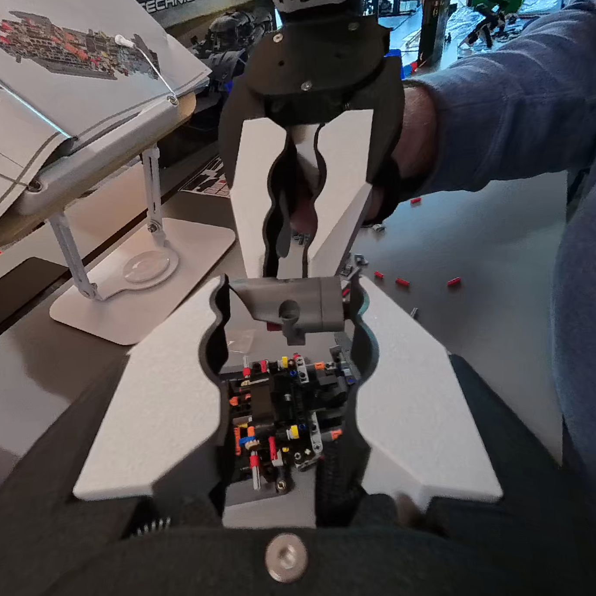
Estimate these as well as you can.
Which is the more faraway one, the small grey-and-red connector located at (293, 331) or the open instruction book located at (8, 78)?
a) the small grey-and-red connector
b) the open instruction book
b
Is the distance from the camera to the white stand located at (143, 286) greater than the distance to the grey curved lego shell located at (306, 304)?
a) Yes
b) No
a
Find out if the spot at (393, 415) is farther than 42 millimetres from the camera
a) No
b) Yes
b
